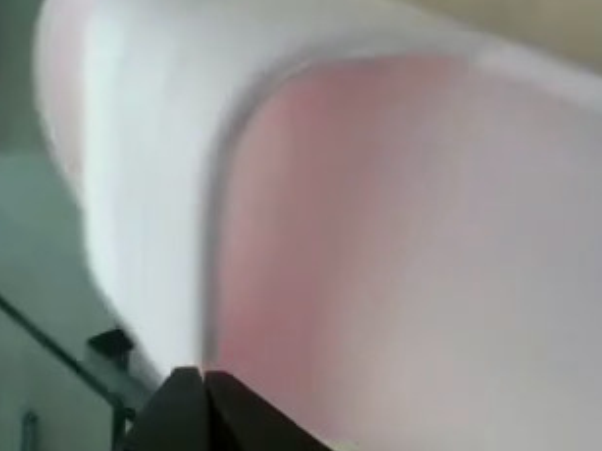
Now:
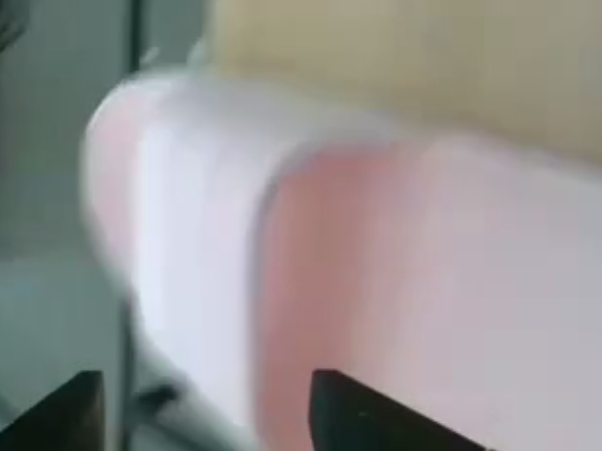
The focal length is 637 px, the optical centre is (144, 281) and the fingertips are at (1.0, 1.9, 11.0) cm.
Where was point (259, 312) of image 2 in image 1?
[217, 261]
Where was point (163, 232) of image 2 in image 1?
[110, 156]
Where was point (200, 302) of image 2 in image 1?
[147, 248]
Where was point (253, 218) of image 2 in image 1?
[212, 150]
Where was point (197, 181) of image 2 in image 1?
[149, 95]
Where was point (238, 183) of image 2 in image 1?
[197, 103]
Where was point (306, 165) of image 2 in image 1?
[299, 80]
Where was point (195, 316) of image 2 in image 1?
[141, 261]
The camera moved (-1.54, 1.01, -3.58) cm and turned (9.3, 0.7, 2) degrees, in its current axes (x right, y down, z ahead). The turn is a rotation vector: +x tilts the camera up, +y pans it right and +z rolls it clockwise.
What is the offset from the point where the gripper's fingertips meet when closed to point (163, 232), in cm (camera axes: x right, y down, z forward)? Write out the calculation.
Same point in image 1: (110, 156)
Lens distortion: small
With the camera's turn undone = (110, 156) rotated by (-9.3, -0.7, -2) degrees = (100, 262)
Shift in x = 100 - 163 = -63 px
Pixels from centre = 100 - 144 = -44 px
Depth = (focal length * move right - pixels from centre * move ahead) / shift = (637 * (-1.54) - (-44) * (-3.58)) / (-63) = (-980.98 - 157.52) / (-63) = -1138.5 / (-63) = 18.1 cm
Right of the camera = (x - centre x) * depth / focal length = (163 - 144) * 18.1 / 637 = 0.5 cm
Down from the camera = (y - centre y) * depth / focal length = (232 - 281) * 18.1 / 637 = -1.4 cm
Offset = (right, down, depth) - fingertips = (0.5, -1.4, 18.1) - (1.0, 1.9, 11.0) = (-0.5, -3.3, 7.1) cm
Between the fingers? no
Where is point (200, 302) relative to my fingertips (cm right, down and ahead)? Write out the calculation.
Same point in image 1: (147, 248)
Lens distortion: small
With the camera's turn undone = (147, 248) rotated by (-9.3, -0.7, -2) degrees = (140, 352)
Shift in x = 140 - 200 = -60 px
Pixels from centre = 140 - 144 = -4 px
Depth = (focal length * move right - pixels from centre * move ahead) / shift = (637 * (-1.54) - (-4) * (-3.58)) / (-60) = (-980.98 - 14.32) / (-60) = -995.3 / (-60) = 16.6 cm
Right of the camera = (x - centre x) * depth / focal length = (200 - 144) * 16.6 / 637 = 1.5 cm
Down from the camera = (y - centre y) * depth / focal length = (302 - 281) * 16.6 / 637 = 0.5 cm
Offset = (right, down, depth) - fingertips = (1.5, 0.5, 16.6) - (1.0, 1.9, 11.0) = (0.5, -1.4, 5.6) cm
Between the fingers? no
